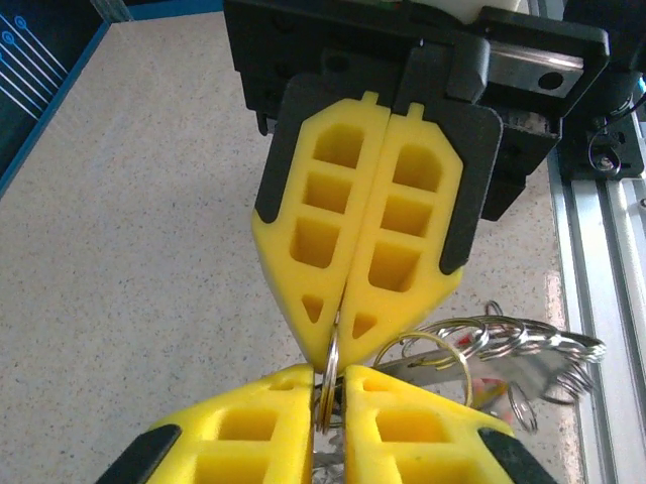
Prompt: How far apart are point [438, 150] and point [163, 346] in real space, point to point?
Response: 0.376 meters

Prompt: How do point [558, 81] and point [163, 346] compare, which is closer to the camera?
Response: Point [558, 81]

Prompt: camera to point [185, 339] distance pls
Response: 0.390 meters

